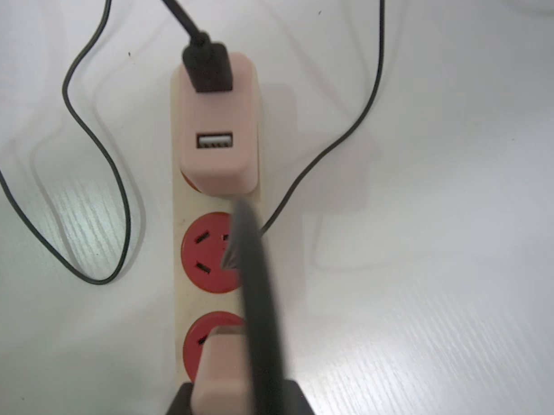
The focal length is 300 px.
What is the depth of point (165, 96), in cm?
19.8
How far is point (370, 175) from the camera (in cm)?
17.6
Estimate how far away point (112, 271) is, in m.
0.19
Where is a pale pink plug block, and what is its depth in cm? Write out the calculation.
Location: (220, 168)
Edge pixels: (179, 124), (257, 124)
Apparent size = 257 - 179 = 78 px
Physical size ≈ 2.8 cm
Distance from the camera = focal length × physical size / apparent size = 300 × 2.8 / 78 = 10.8 cm
